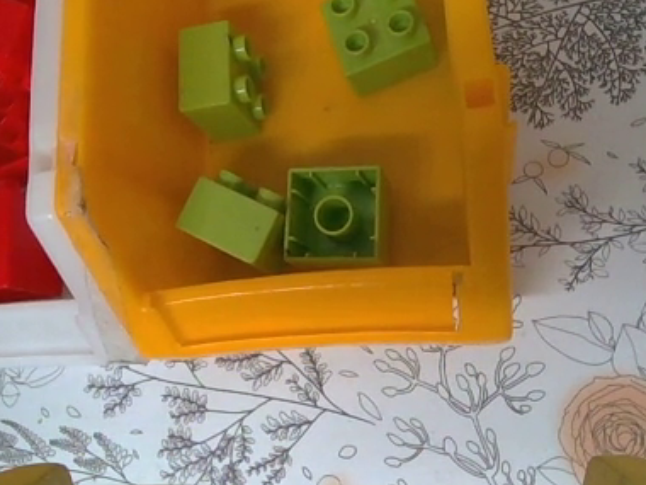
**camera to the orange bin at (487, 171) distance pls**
159 millimeters

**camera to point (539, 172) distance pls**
227 millimeters

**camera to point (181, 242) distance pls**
228 millimeters

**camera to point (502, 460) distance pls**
214 millimeters

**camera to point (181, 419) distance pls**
247 millimeters

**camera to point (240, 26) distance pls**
265 millimeters

